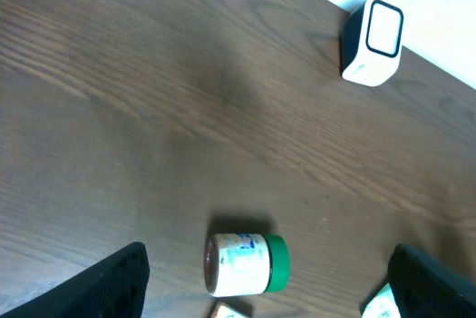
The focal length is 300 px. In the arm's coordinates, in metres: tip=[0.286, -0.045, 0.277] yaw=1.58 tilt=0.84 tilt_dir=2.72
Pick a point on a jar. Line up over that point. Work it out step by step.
Jar: pixel (247, 263)
Where the gripper would land: (163, 244)
Error right in the picture ≈ 0.081 m
Error up in the picture ≈ -0.018 m
Picture right, in the arm's axes = (cos(yaw), sin(yaw)) = (cos(1.58), sin(1.58)) = (-0.009, 1.000)
Picture up, in the arm's axes = (-sin(yaw), cos(yaw)) = (-1.000, -0.009)
Move = error right × picture right + error up × picture up = 0.081 × (-0.009, 1.000) + (-0.018) × (-1.000, -0.009) = (0.017, 0.081) m
Goal = tip + move = (0.286, -0.045) + (0.017, 0.081) = (0.303, 0.036) m
Distance to move = √(0.017² + 0.081²) = 0.083 m
Lined up already (within 0.02 m)? 0.083 ≥ 0.02, so no
